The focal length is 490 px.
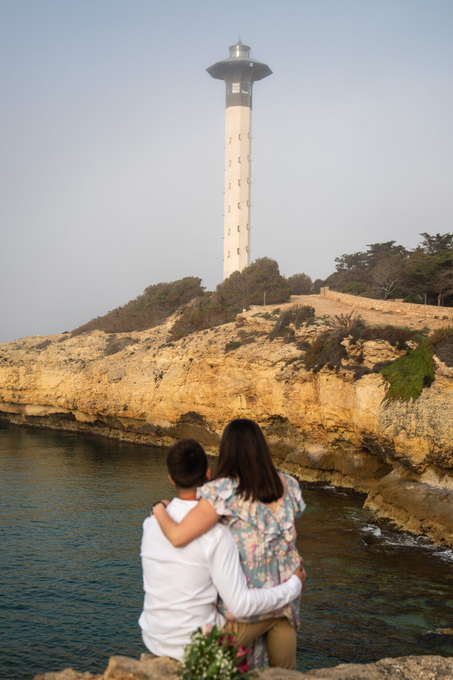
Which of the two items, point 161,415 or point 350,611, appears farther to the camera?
point 161,415

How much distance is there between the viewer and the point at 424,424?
18.5m

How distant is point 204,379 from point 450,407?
15.4 m

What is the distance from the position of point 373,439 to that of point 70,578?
13408mm

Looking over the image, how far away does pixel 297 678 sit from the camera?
3.47 m

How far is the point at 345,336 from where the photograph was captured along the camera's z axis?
960 inches

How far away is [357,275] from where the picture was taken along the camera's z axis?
157 ft

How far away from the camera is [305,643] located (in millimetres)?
9625

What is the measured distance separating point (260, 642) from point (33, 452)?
28324 millimetres

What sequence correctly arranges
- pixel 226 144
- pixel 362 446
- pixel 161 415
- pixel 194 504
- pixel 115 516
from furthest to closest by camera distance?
pixel 226 144 > pixel 161 415 > pixel 362 446 > pixel 115 516 > pixel 194 504

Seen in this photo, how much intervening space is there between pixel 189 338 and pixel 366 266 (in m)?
25.8

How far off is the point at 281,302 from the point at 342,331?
1300cm

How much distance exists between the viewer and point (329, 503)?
64.9ft

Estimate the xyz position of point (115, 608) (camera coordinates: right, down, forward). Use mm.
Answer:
(-2498, 6065, 11164)

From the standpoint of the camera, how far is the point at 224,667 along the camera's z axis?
2.98 m

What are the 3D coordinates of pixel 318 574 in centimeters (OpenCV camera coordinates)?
(244, 621, 1312)

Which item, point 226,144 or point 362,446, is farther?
point 226,144

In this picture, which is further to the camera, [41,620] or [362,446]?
[362,446]

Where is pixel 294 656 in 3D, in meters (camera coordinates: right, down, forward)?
(0.50, 2.34, 3.66)

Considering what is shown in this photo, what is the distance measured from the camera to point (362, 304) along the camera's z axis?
32219 millimetres

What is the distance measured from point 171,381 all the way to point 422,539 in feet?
62.2

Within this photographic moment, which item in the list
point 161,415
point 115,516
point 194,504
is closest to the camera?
point 194,504

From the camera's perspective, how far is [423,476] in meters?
18.5
